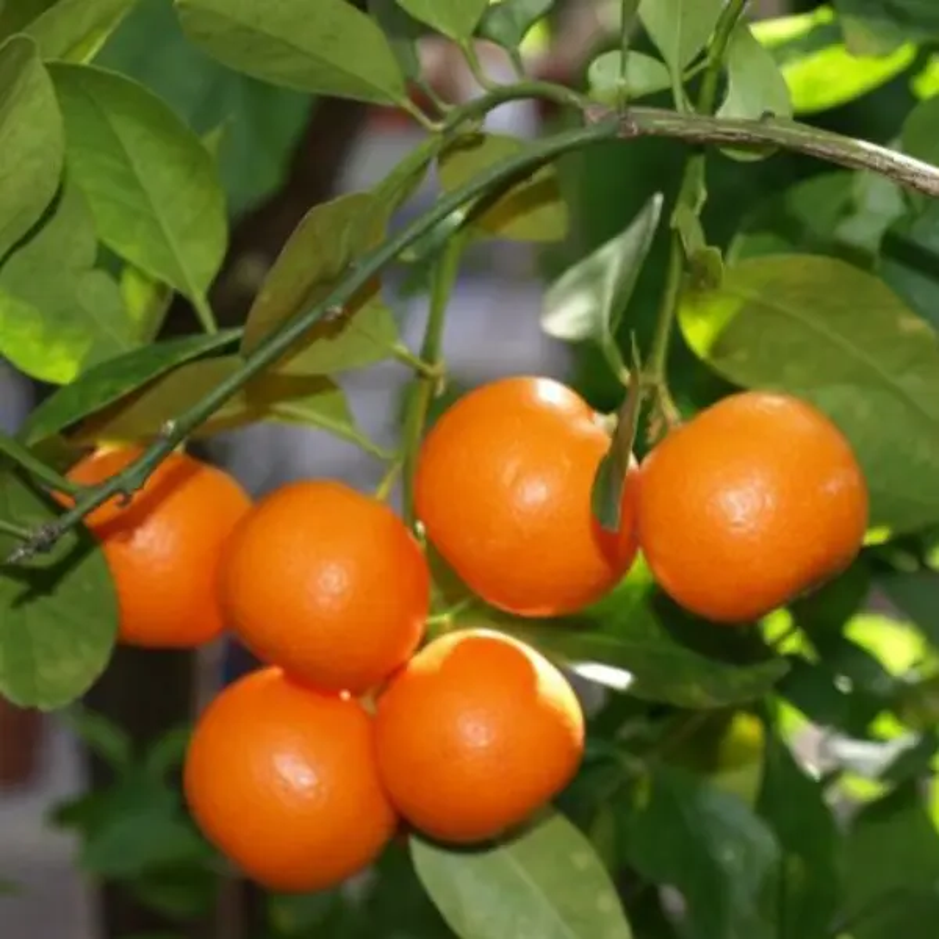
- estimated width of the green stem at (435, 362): 0.5 centimeters
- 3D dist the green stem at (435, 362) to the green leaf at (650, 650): 8.2 centimeters
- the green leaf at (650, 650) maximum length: 6.8 centimeters
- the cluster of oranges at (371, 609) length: 15.1 centimeters
